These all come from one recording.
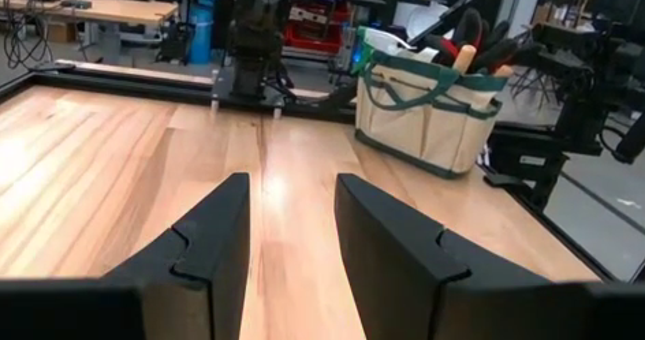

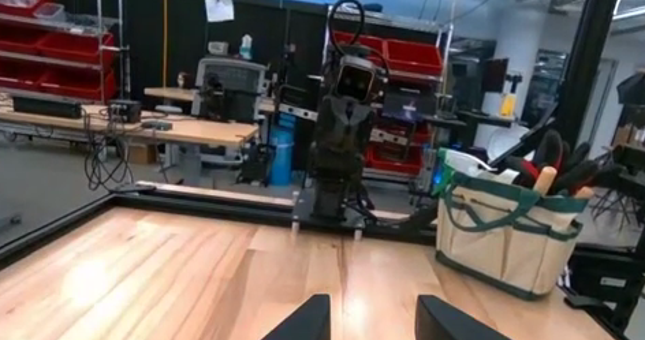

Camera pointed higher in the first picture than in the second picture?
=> No
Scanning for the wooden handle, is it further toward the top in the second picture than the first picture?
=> No
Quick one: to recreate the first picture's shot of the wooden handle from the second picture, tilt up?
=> No
